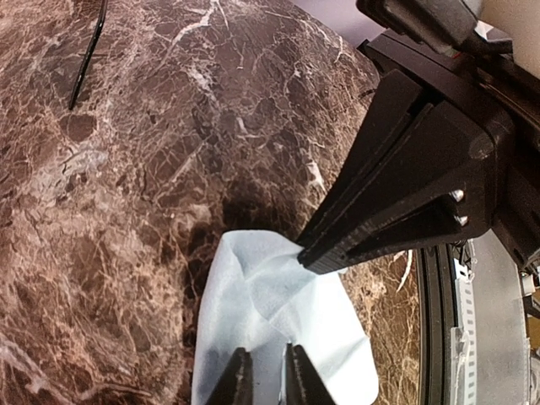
Prompt: Report fingertip-to-cloth at column 263, row 304 range.
Response: 1.1 inches

